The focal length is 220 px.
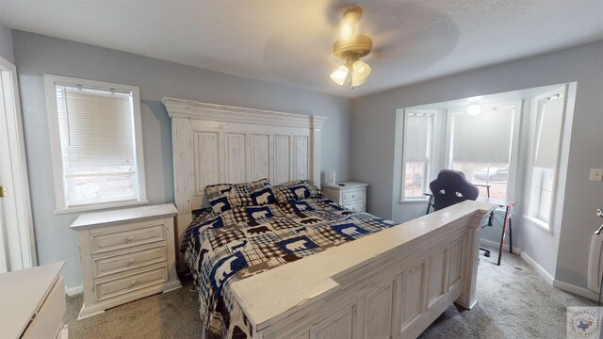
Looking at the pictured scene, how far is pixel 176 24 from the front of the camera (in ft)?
5.60

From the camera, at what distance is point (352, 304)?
1008 millimetres

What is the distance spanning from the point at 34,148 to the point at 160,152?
0.92 meters

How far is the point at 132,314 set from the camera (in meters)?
1.83

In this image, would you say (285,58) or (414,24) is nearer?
(414,24)

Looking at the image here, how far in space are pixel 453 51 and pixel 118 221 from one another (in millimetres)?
3414

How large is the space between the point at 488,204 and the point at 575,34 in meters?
1.54

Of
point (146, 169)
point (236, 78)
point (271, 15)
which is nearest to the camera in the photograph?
point (271, 15)

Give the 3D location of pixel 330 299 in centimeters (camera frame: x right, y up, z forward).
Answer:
(12, -53, 89)

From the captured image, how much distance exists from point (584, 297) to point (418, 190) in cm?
201

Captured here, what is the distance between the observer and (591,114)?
6.46 ft

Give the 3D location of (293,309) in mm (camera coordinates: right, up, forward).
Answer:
(-23, -403, 635)

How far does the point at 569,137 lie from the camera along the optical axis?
2090 mm

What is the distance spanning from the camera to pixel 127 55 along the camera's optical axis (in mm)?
2197

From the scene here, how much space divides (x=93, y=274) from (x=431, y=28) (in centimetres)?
339

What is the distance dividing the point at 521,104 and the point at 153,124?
4.48 m

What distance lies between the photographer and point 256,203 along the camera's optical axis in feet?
8.20

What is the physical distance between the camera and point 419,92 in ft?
10.2

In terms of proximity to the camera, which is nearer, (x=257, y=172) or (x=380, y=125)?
(x=257, y=172)

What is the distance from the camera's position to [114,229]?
74.3 inches

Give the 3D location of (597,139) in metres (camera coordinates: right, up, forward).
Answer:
(2.62, 0.26, 1.95)

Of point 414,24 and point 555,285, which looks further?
point 555,285

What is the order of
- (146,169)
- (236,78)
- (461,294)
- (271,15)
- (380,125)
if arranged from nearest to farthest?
1. (271,15)
2. (461,294)
3. (146,169)
4. (236,78)
5. (380,125)
